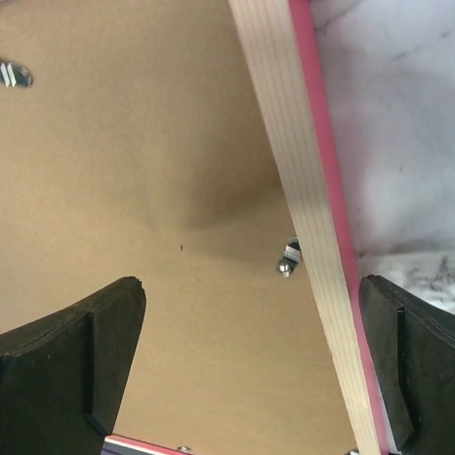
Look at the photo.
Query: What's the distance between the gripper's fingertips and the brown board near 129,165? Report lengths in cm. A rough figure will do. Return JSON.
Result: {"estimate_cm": 7}
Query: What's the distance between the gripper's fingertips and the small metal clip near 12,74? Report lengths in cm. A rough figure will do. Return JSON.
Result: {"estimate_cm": 13}
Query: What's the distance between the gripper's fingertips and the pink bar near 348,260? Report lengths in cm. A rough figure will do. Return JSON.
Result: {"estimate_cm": 4}
